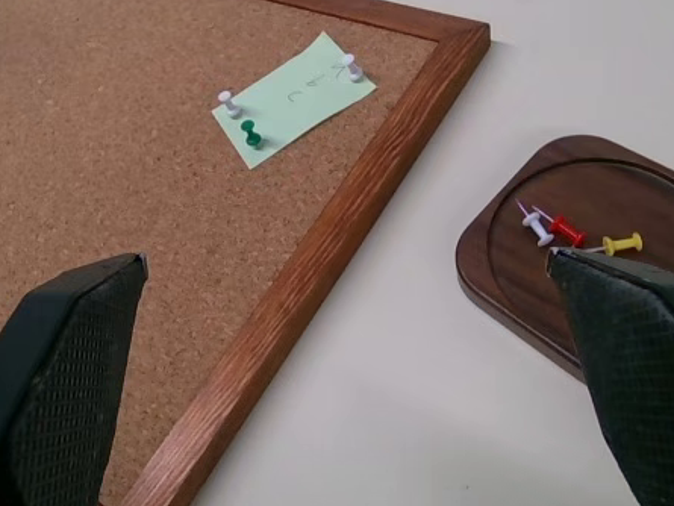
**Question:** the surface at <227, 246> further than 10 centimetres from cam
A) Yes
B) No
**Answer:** A)

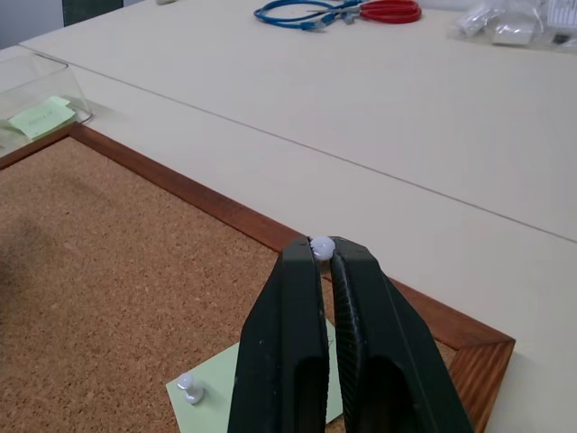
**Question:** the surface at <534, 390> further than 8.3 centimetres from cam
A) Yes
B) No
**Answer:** A)

